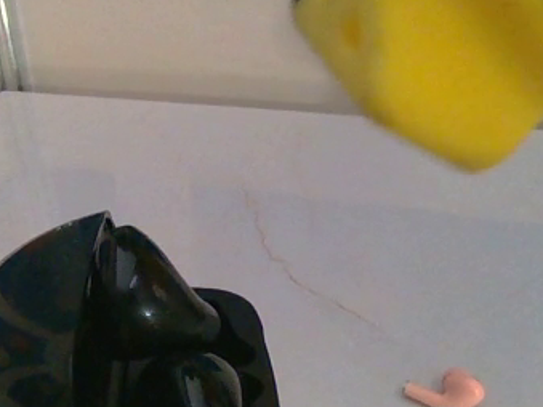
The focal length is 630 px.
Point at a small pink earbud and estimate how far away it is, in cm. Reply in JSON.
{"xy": [462, 394], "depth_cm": 26.3}
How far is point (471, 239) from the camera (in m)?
0.387
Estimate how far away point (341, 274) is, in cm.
36.3
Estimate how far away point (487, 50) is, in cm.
6.0
